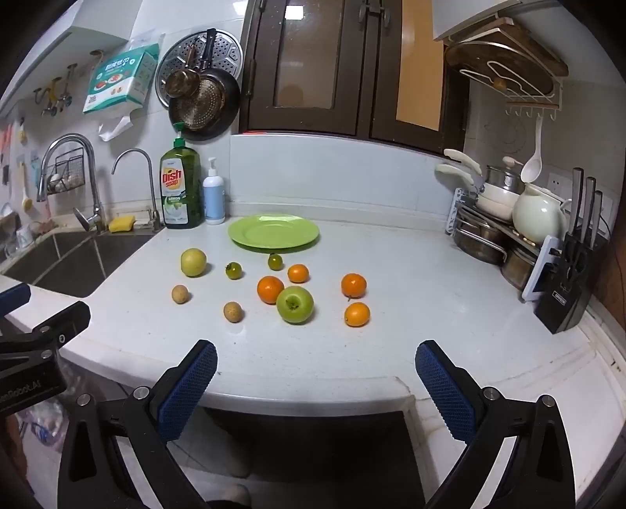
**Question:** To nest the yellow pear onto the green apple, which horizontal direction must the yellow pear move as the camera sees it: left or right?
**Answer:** right

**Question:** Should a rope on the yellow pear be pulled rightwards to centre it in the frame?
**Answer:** yes

